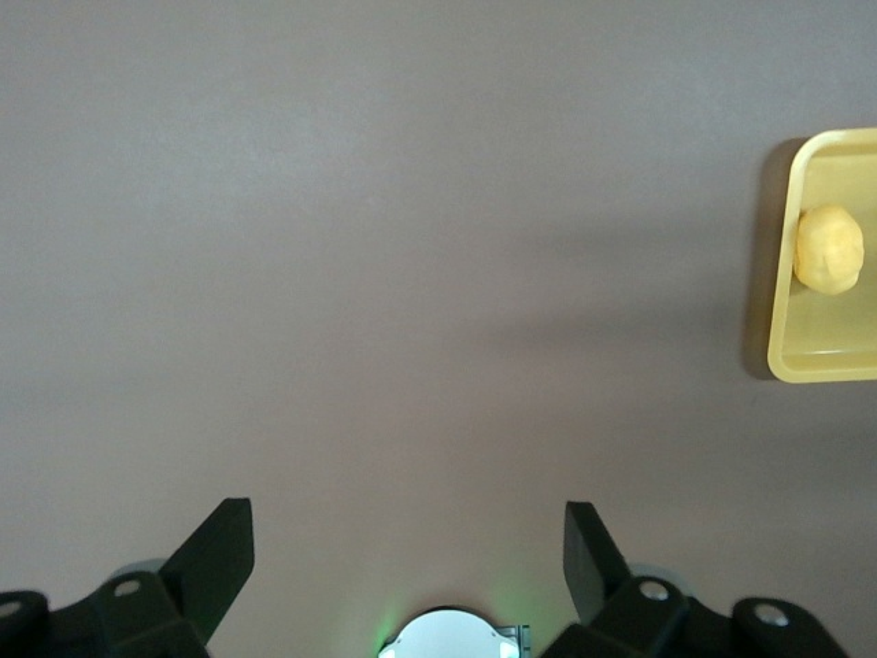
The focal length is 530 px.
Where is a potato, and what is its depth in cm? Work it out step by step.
Pixel: (829, 248)
Opposite edges: (829, 204), (829, 294)
Apparent size = 294 - 204 = 90 px
Actual size ~ 9.1 cm
Distance = focal length * actual size / apparent size = 530 * 9.1 / 90 = 53.6 cm
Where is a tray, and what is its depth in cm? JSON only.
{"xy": [781, 359], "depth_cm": 58.2}
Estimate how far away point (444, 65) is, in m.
0.520
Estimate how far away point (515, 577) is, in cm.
66.5
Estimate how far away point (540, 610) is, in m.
0.677
